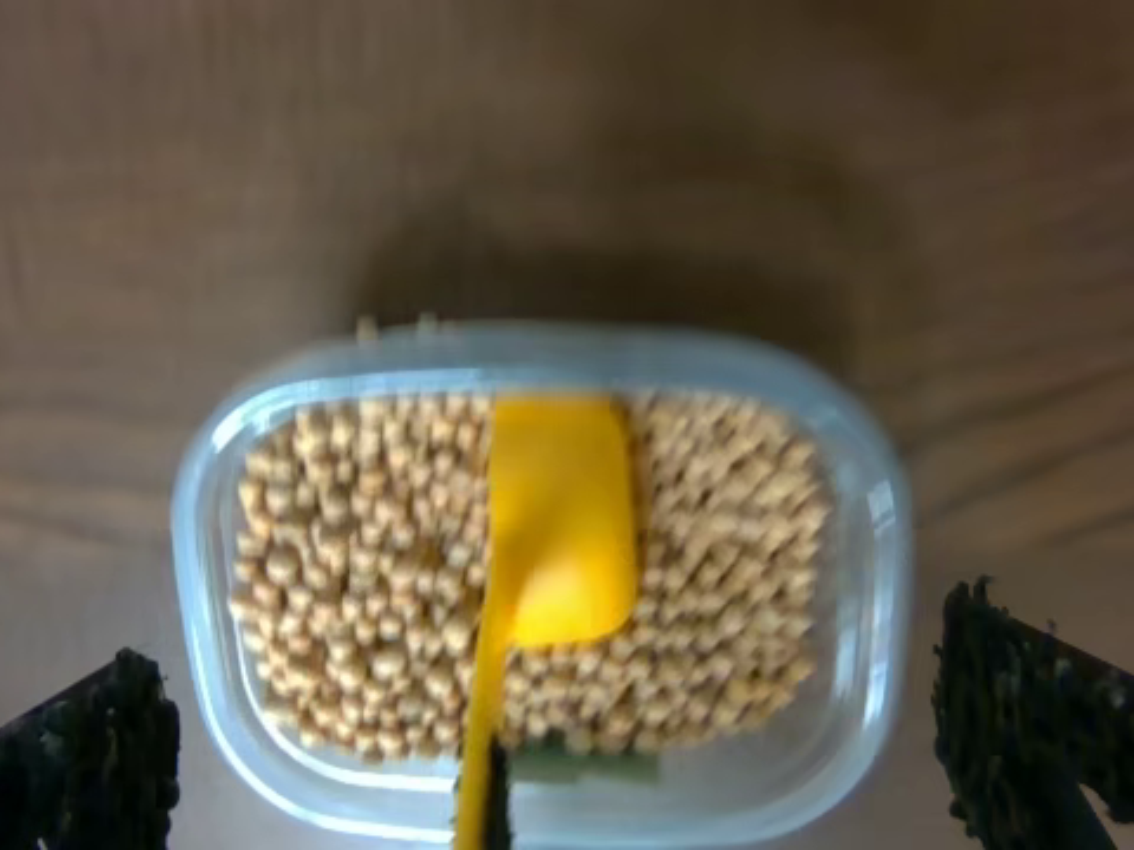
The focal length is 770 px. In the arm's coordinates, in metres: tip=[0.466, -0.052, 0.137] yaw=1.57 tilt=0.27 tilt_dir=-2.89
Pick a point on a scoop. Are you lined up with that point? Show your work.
Scoop: pixel (563, 570)
Where the gripper would land: (550, 528)
Error right in the image ≈ 0.003 m
Error up in the image ≈ -0.009 m
Image right, in the arm's axes = (cos(yaw), sin(yaw)) = (cos(1.57), sin(1.57)) = (0.001, 1.000)
Image up, in the arm's axes = (-sin(yaw), cos(yaw)) = (-1.000, 0.001)
Move = error right · image right + error up · image up = 0.003 · (0.001, 1.000) + (-0.009) · (-1.000, 0.001) = (0.009, 0.003) m
New position = tip + move = (0.466, -0.052) + (0.009, 0.003) = (0.475, -0.049) m
Distance to move = √(0.009² + 0.003²) = 0.009 m
Lined up (within 0.02 m)? 0.009 < 0.02, so yes
